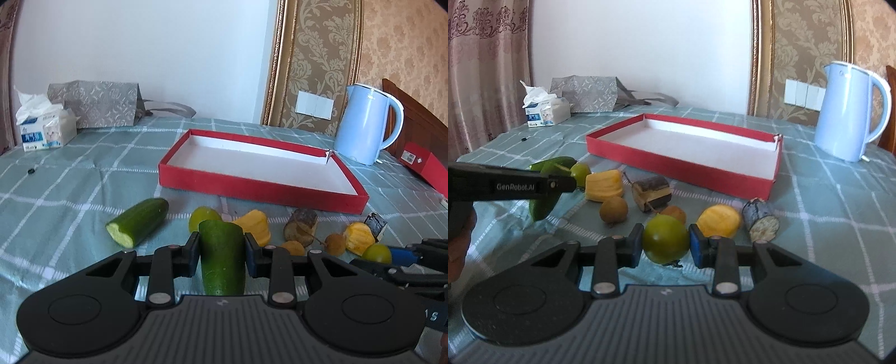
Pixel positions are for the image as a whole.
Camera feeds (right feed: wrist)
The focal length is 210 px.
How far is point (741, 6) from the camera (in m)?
0.562
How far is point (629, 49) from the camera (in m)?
0.796
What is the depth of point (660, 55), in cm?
77.3
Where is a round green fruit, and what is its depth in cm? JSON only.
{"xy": [666, 243], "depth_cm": 11.9}
